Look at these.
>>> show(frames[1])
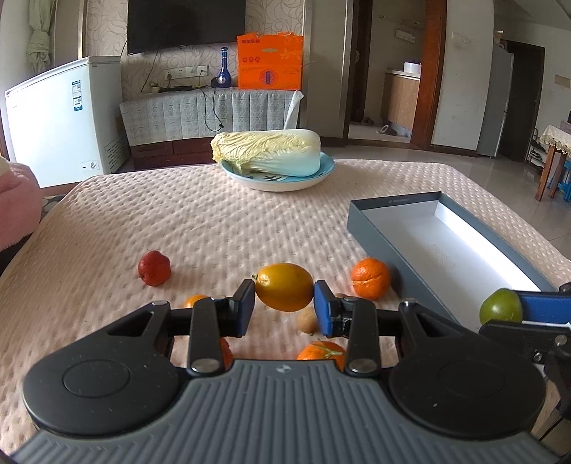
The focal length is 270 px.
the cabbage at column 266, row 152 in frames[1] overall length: 19.3cm
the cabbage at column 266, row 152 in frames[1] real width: 7.5cm
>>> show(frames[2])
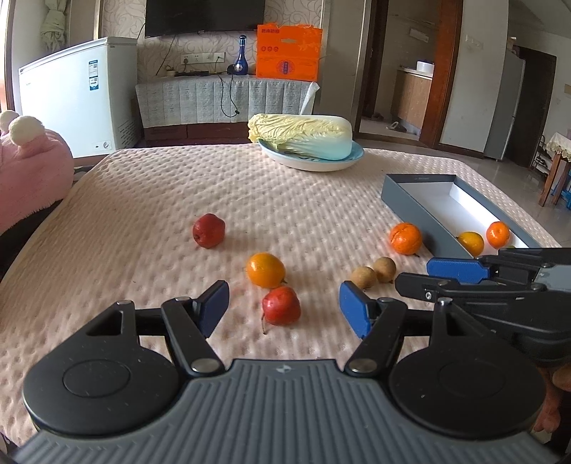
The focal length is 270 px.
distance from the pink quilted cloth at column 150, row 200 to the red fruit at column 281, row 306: 25.9cm
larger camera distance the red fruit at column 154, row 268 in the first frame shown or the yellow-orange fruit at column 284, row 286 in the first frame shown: the red fruit
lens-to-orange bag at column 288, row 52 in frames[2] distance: 145.3cm
